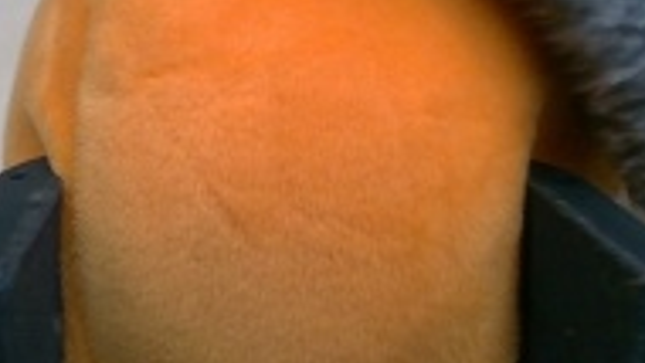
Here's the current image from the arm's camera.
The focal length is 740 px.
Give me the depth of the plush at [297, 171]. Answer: Roughly 81 mm.
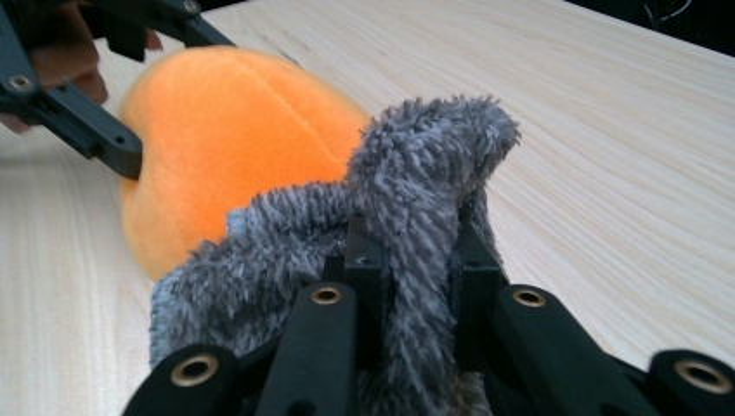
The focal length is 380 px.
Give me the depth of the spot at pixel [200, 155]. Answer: Roughly 137 mm.
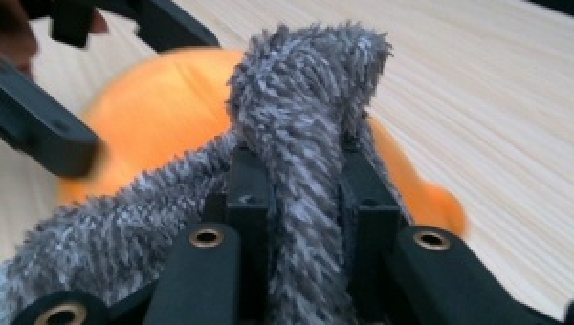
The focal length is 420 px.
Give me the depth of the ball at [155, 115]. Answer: Roughly 119 mm.
